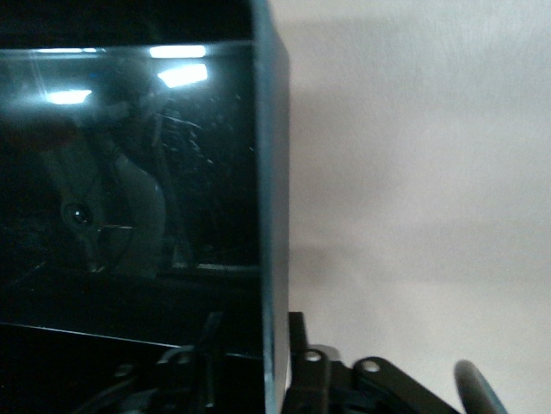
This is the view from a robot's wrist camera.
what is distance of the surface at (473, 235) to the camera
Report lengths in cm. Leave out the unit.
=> 19.7
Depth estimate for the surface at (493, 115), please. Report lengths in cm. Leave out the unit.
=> 17.2
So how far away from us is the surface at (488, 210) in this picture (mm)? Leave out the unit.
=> 190
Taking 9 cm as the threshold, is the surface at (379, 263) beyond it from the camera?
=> Yes
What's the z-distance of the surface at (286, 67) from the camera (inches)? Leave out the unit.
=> 6.3
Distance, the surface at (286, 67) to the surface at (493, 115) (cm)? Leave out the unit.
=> 11.1
